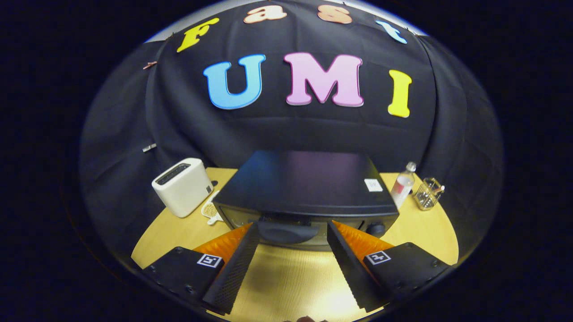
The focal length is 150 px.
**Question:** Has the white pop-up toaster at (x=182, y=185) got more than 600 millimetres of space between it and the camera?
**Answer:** nope

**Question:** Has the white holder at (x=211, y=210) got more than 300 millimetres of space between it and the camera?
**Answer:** yep

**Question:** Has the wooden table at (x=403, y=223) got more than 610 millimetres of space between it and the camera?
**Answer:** nope

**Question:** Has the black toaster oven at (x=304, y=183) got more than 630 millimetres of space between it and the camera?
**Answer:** nope

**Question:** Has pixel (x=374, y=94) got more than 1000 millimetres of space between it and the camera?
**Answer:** nope

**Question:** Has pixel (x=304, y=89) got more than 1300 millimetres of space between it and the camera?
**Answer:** nope

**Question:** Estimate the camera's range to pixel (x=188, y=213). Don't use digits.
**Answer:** three hundred ninety-nine millimetres

